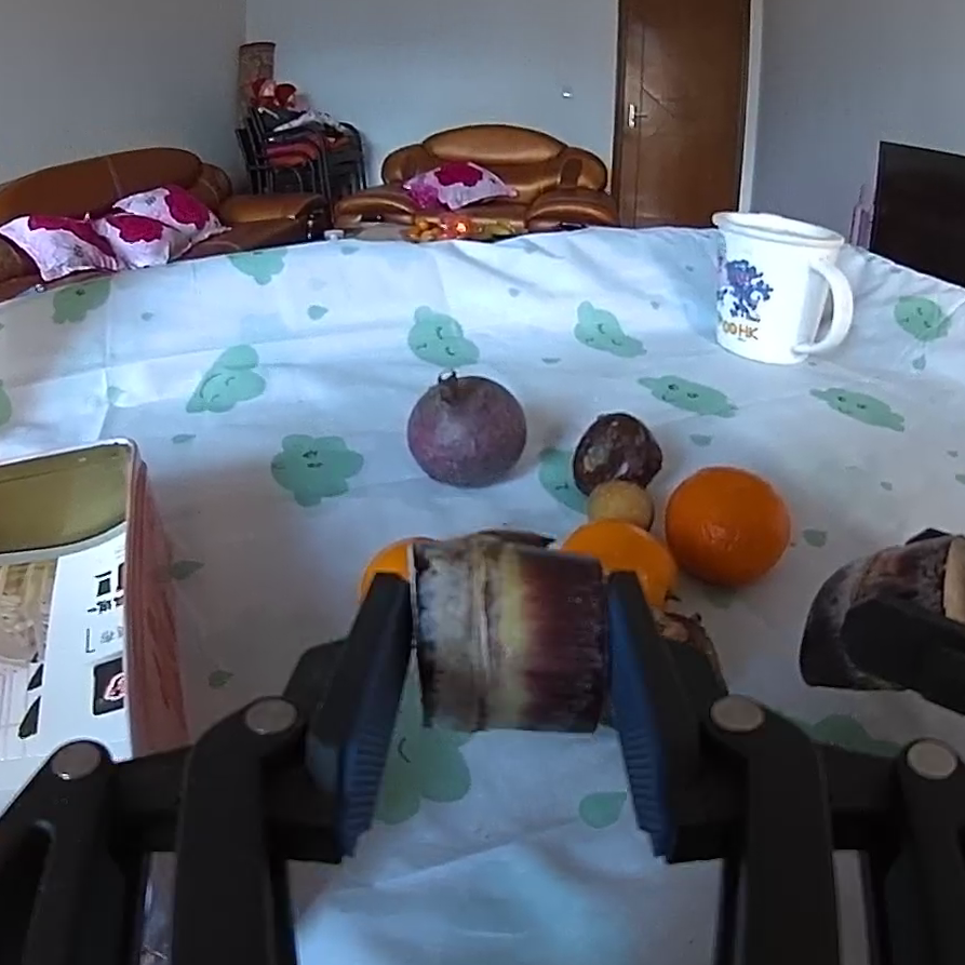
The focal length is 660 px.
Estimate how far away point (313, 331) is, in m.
0.432
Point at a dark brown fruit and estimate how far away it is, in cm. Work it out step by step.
Location: (616, 447)
Edges: (572, 457), (659, 446)
Size in pixels = sqrt((659 - 572)**2 + (457 - 446)**2) = 88 px
Physical size ~ 3.8 cm
Depth = focal length * physical size / size in pixels = 660 * 3.8 / 88 = 28.5 cm
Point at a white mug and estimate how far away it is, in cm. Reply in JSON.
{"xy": [778, 277], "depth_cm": 41.9}
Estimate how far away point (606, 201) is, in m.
3.557
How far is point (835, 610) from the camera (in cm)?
14.0
